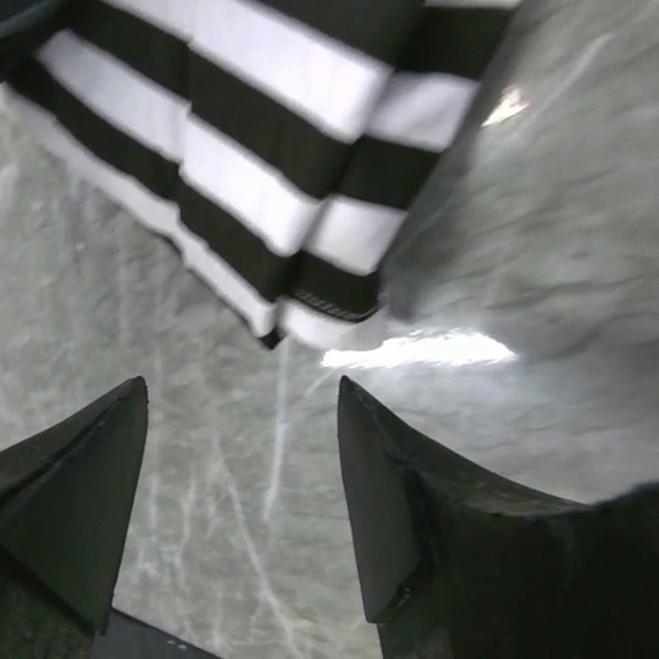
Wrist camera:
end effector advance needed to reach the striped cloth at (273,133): 6.1 centimeters
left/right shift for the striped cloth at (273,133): Right by 0.9 centimeters
